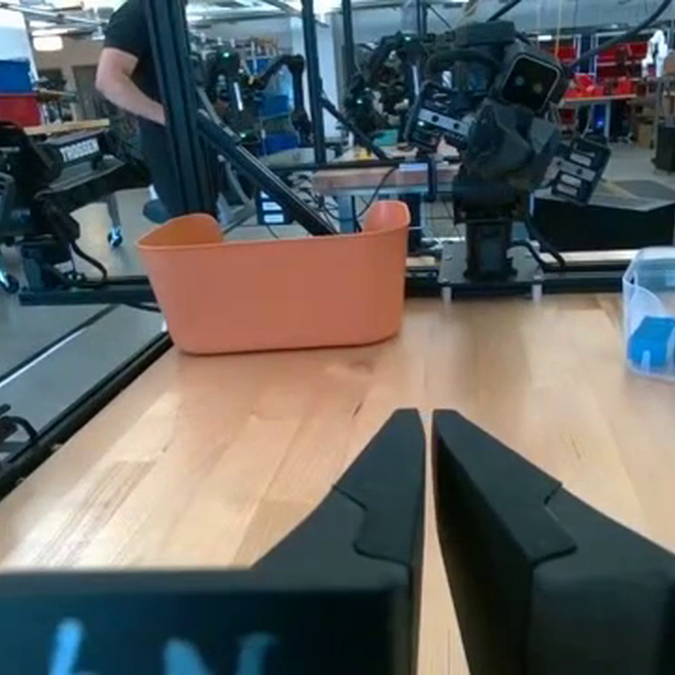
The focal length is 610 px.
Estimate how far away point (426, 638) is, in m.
0.278
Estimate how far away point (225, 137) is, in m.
0.709
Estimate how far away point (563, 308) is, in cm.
67.2
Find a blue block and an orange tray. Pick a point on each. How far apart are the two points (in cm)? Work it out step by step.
Blue block: pixel (651, 336), depth ≈ 49.1 cm
Orange tray: pixel (280, 293), depth ≈ 56.9 cm
Gap across the image ≈ 31.6 cm
Depth gap = 56.9 - 49.1 = 7.8 cm
Straight-line distance = √(gap across the image² + depth gap²) = √(31.6² + 7.8²) = 32.5 cm
